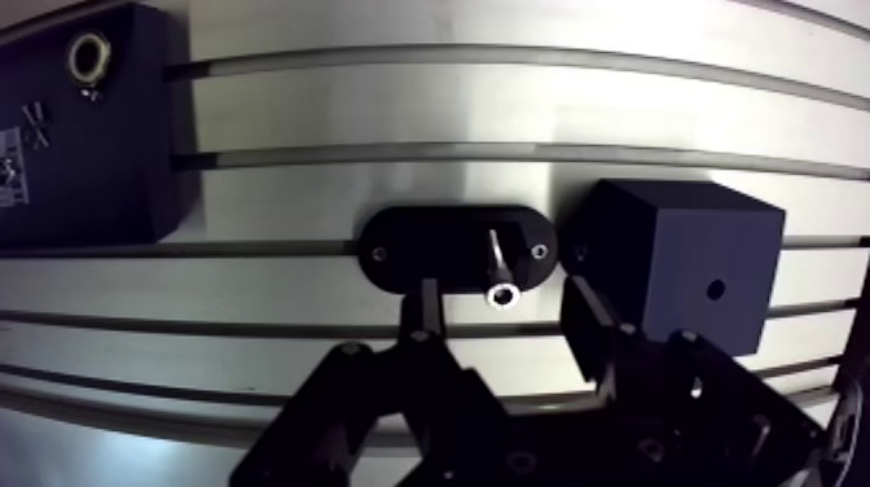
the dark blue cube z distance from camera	189 millimetres
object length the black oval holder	103 millimetres
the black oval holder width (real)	44 millimetres
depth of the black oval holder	247 millimetres
